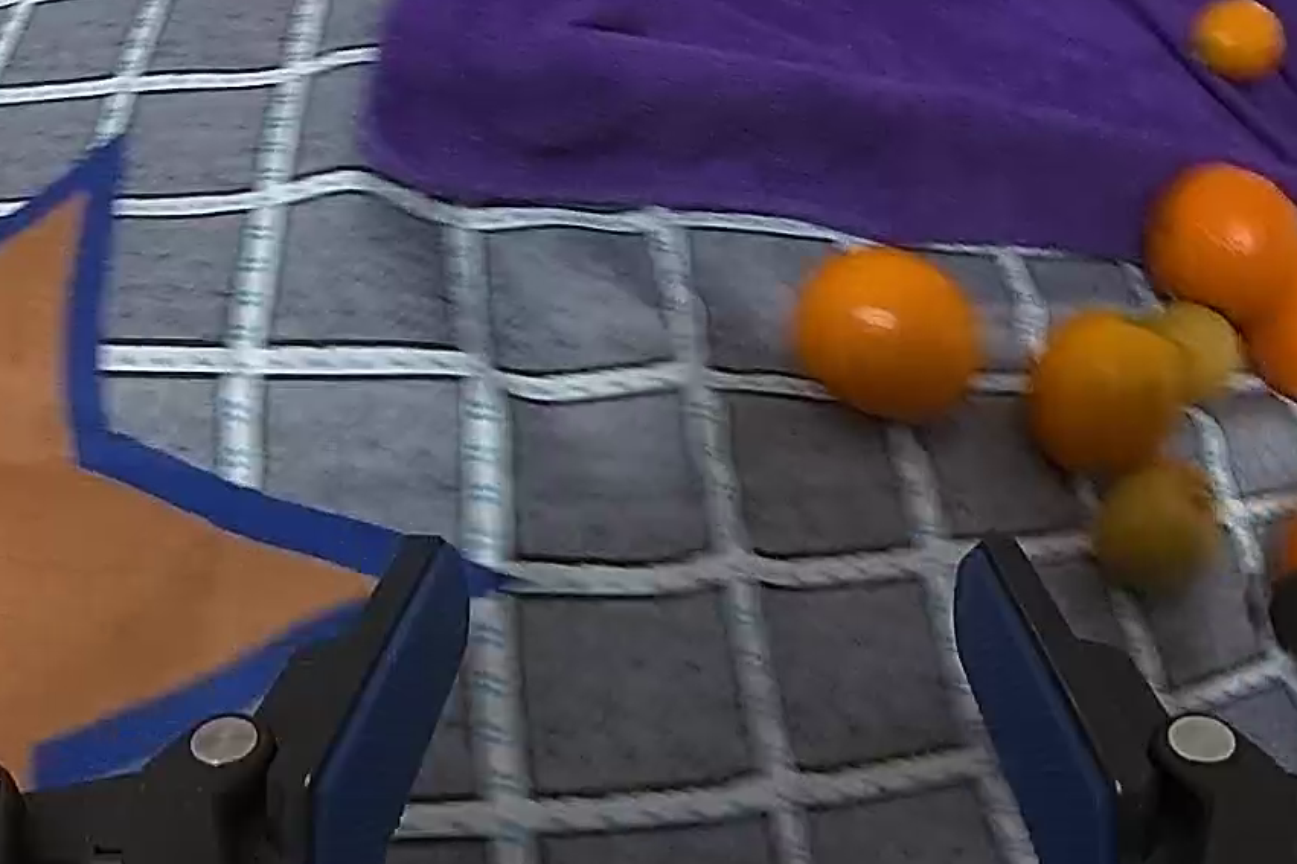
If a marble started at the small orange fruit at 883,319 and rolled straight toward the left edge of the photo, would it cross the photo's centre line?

yes

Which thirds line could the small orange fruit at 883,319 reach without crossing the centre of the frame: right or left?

right

